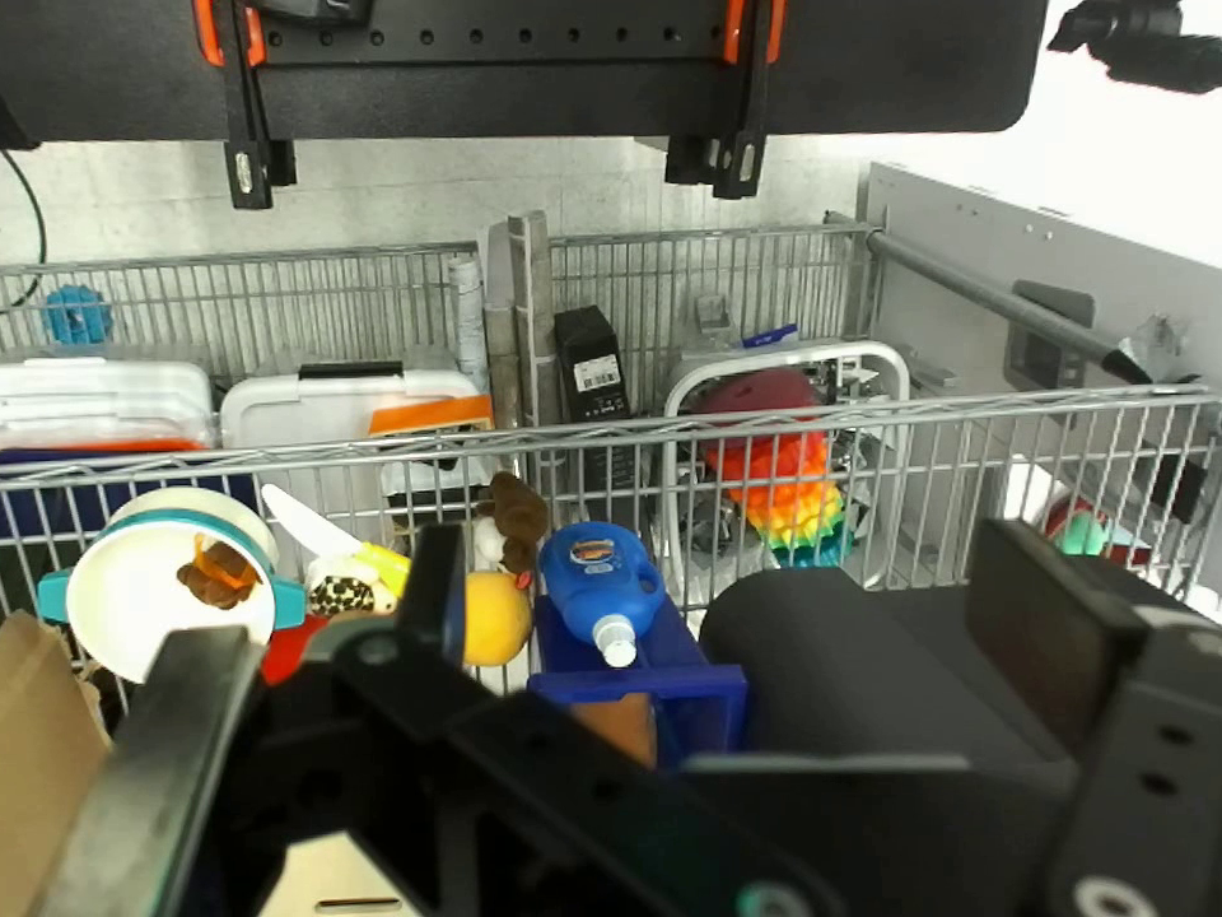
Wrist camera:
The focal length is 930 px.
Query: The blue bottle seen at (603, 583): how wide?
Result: 7.0 centimeters.
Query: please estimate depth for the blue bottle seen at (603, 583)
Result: 59.6 centimeters.
